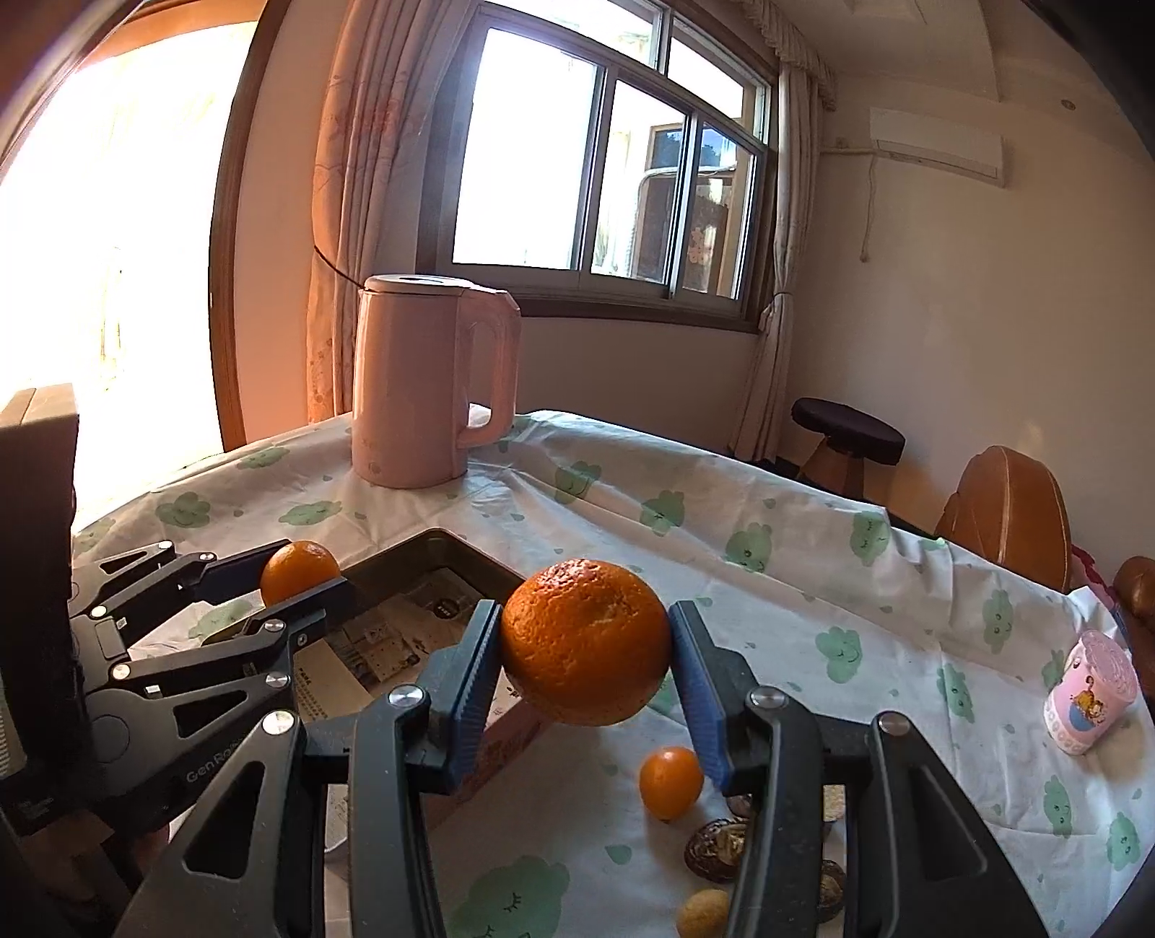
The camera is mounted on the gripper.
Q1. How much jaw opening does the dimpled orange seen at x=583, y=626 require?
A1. 1.6 in

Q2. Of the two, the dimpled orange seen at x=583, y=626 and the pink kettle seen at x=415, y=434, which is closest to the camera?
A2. the dimpled orange

